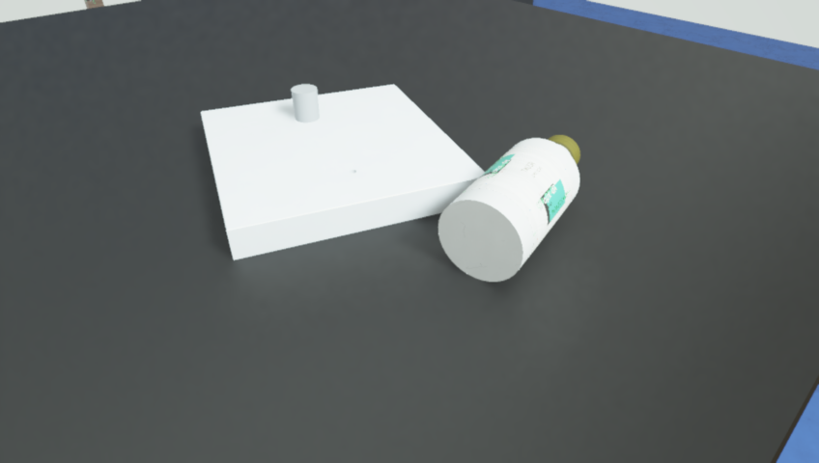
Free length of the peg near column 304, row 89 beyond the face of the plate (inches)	1
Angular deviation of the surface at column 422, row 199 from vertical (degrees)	0
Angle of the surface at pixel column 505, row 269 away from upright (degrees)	0
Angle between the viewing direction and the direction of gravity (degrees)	54
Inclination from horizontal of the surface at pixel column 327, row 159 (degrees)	0
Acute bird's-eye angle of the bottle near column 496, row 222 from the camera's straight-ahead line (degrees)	33
